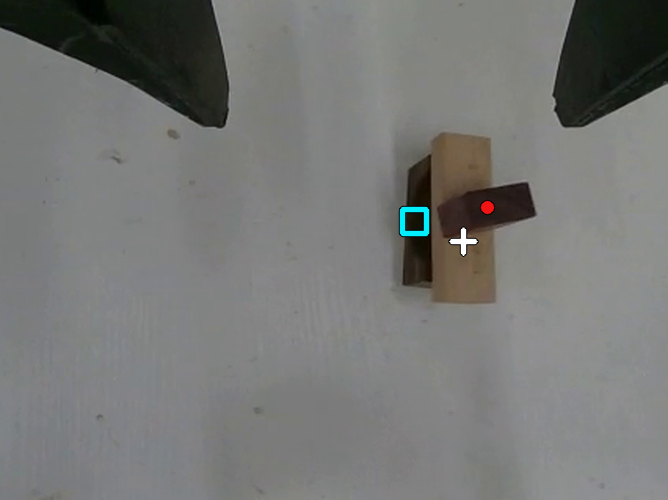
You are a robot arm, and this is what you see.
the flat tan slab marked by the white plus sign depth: 27 centimeters.
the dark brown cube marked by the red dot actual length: 4 centimeters.
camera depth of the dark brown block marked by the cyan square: 30 centimeters.
